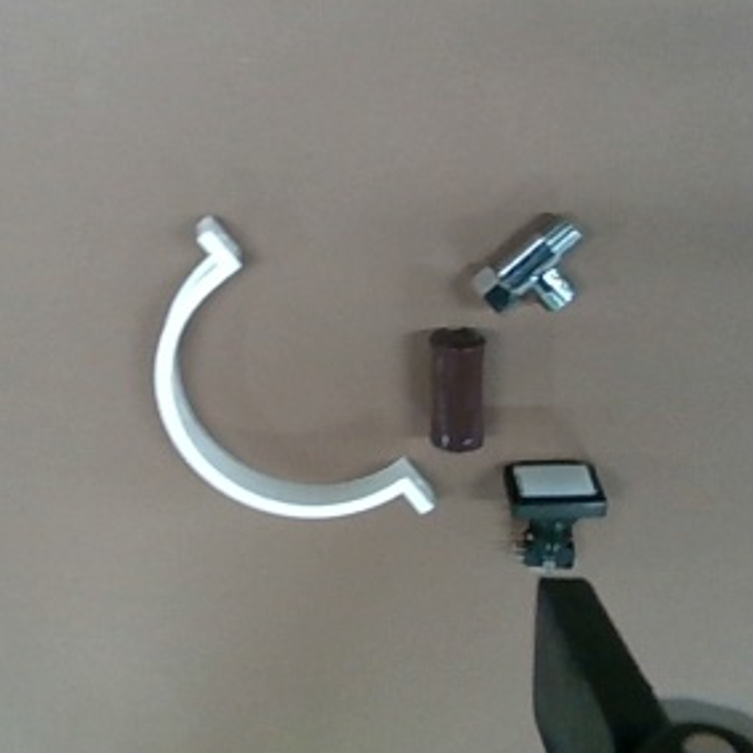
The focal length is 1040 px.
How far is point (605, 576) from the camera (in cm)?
59.5
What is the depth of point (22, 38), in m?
0.512
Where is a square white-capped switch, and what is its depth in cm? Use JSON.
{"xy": [552, 498], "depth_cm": 54.8}
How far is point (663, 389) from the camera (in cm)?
56.0
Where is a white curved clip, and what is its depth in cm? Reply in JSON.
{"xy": [195, 437], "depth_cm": 55.8}
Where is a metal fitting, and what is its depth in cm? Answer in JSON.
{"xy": [536, 264], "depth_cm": 52.0}
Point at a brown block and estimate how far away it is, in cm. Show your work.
Position in the image: (458, 389)
Opposite edges: (457, 328), (457, 453)
Span in the image = 453 - 328 = 125 px
True span ~ 6.6 cm
Distance from the camera = focal length * true span / span in the image = 1040 * 6.6 / 125 = 54.9 cm
